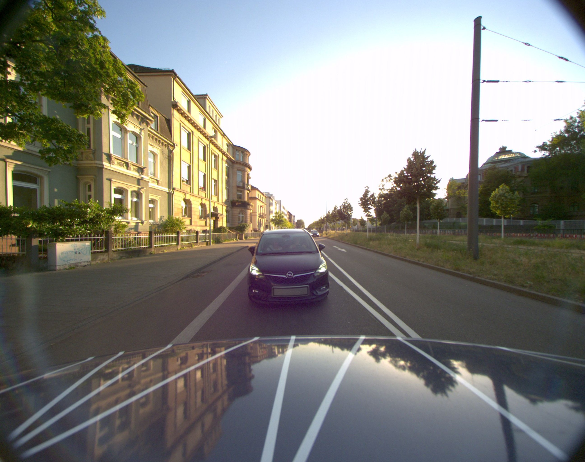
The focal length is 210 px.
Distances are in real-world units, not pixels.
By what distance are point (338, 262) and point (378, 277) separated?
335cm

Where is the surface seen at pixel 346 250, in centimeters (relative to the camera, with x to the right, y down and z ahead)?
(396, 129, 1537)

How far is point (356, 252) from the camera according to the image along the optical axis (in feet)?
45.3

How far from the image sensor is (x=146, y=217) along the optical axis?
48.3ft

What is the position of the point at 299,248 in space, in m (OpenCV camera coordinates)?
(0.18, 0.46, 6.41)

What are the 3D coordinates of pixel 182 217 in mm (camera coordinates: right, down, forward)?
(-11782, -1708, 21860)

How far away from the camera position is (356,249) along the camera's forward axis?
15.6 metres

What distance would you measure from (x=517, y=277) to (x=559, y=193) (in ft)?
270

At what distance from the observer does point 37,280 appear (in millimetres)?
6396

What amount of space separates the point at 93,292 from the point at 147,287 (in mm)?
1211

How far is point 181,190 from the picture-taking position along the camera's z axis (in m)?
21.1

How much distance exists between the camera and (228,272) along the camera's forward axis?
8627 millimetres

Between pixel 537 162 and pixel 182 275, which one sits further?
pixel 537 162

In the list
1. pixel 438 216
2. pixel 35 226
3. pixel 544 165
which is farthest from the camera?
pixel 544 165

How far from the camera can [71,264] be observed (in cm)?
754

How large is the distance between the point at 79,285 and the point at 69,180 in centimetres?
863

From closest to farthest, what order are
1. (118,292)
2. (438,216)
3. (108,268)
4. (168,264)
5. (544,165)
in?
(118,292) → (108,268) → (168,264) → (438,216) → (544,165)

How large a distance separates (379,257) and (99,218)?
13.1 meters

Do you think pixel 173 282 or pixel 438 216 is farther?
pixel 438 216

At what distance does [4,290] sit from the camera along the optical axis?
17.7ft

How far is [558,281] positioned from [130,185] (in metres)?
19.6

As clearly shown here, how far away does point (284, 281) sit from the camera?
12.8 ft

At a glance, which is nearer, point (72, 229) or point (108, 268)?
point (72, 229)
